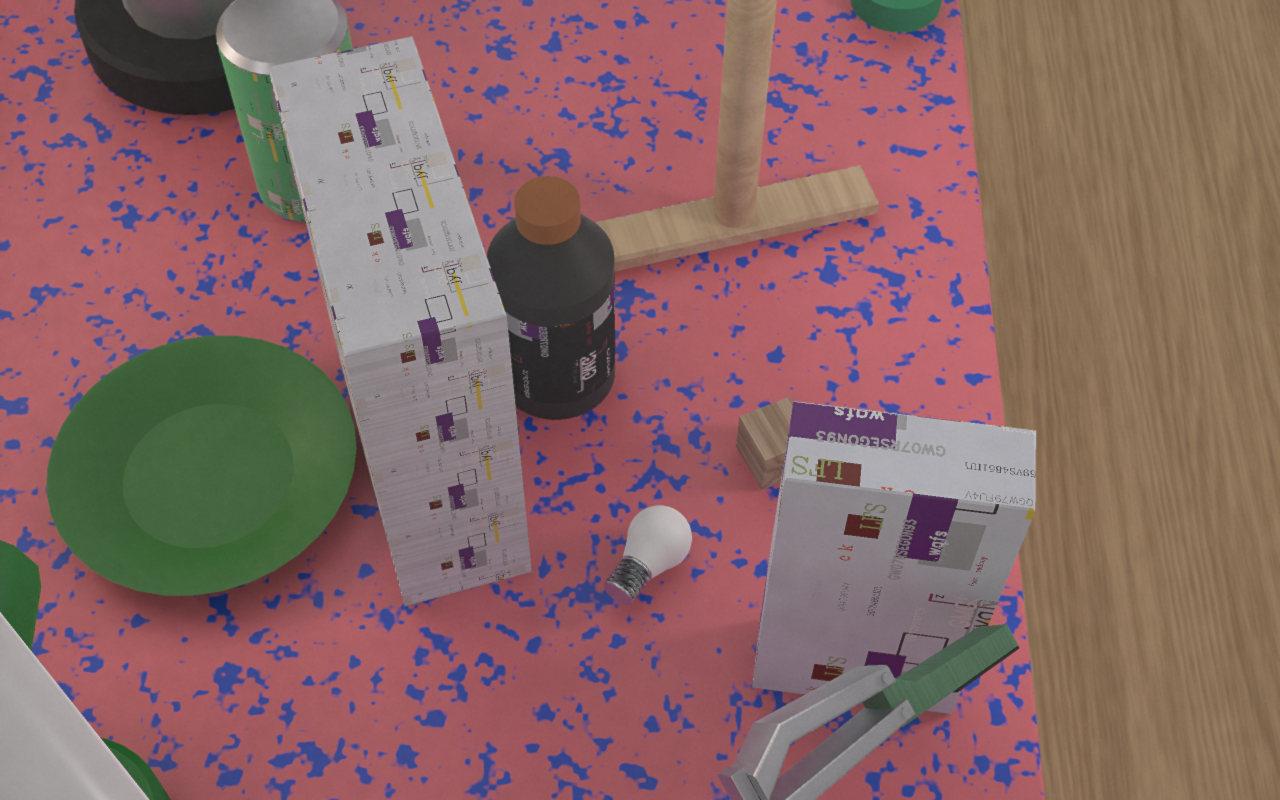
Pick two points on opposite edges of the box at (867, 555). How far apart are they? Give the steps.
True span ≈ 9.3 cm
Edges: (771, 544), (1009, 573)
Span in the image = √((1009 − 771)² + (573 − 544)²) = 240 px
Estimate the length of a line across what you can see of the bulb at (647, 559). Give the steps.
True span ≈ 5.1 cm
Edges: (626, 604), (673, 509)
Span in the image = √((673 − 626)² + (604 − 509)²) = 106 px
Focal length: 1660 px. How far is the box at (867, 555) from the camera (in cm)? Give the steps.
Distance from the camera = focal length × true span ÷ span in the image = 1660 × 9.3 ÷ 240 = 64.3 cm
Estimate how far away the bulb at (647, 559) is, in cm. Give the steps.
Distance from the camera = focal length × true span ÷ span in the image = 1660 × 5.1 ÷ 106 = 79.9 cm
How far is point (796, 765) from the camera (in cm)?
63.5
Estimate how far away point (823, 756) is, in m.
0.626
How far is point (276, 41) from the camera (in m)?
0.829
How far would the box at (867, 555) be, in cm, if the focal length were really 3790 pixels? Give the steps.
Distance from the camera = focal length × true span ÷ span in the image = 3790 × 9.3 ÷ 240 = 146.9 cm
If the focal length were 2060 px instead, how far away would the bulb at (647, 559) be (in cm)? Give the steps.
Distance from the camera = focal length × true span ÷ span in the image = 2060 × 5.1 ÷ 106 = 99.1 cm
